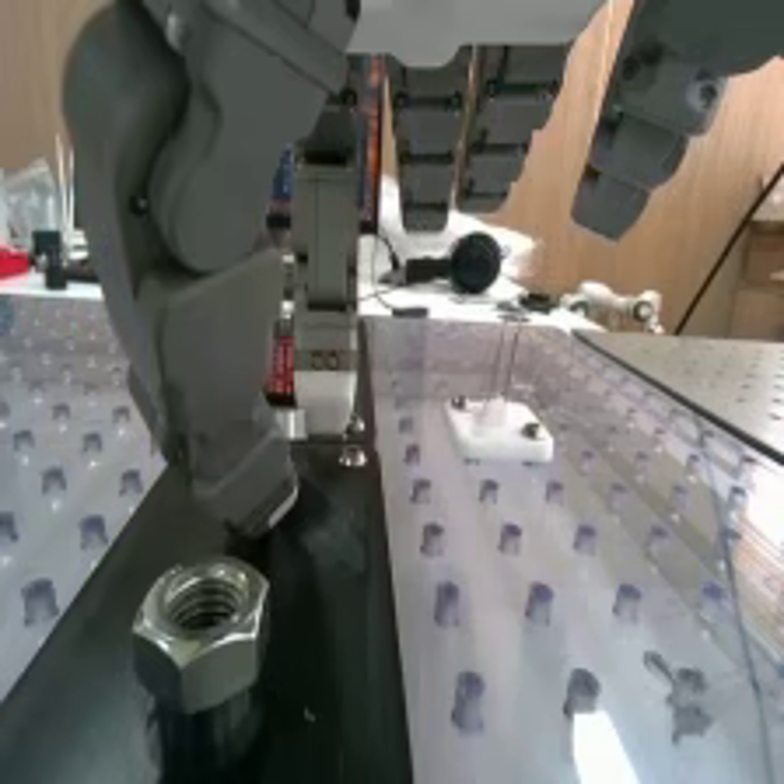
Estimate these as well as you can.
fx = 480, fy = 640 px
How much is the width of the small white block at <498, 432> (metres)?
about 0.027 metres
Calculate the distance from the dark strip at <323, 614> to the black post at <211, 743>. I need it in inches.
about 1.2 inches
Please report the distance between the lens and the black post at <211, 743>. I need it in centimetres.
about 7.5 centimetres
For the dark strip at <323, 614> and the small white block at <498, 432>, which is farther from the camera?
the small white block
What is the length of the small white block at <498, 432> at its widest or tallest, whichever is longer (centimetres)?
about 4.0 centimetres
